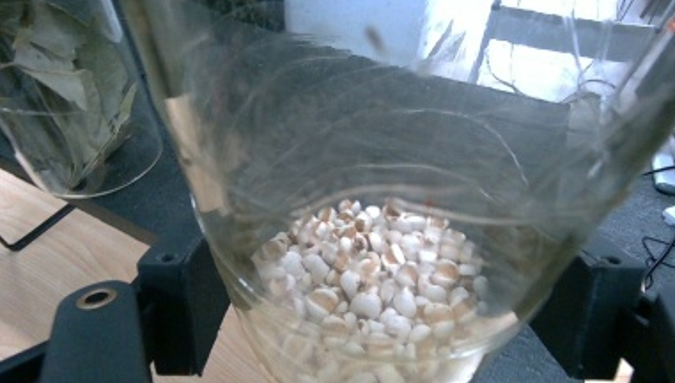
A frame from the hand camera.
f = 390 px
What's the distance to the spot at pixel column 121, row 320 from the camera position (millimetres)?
59 mm
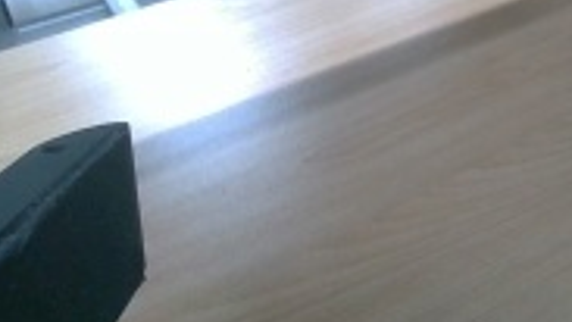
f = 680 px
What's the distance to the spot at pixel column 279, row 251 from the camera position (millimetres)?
321 mm
